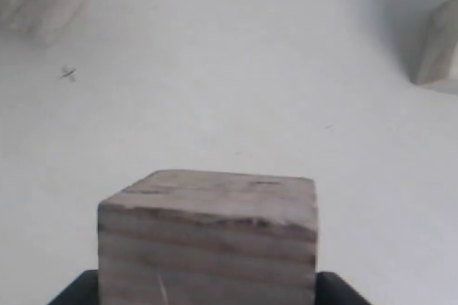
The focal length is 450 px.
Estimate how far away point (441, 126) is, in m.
0.243
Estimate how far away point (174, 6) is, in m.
0.243
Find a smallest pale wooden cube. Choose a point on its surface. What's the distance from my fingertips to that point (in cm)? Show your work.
Where the fingertips would meet: at (204, 299), depth ≈ 12.0 cm
Smallest pale wooden cube: at (206, 253), depth ≈ 10.3 cm
Forward = object depth - fingertip depth = 10.3 - 12.0 = -1.7 cm
Right of the fingertips ≈ 0.1 cm
Down from the fingertips ≈ -1.5 cm
Distance = sqrt(forward^2 + right^2 + down^2) = sqrt((-1.7)^2 + 0.1^2 + (-1.5)^2) = 2.3 cm
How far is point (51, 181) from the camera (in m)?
0.260
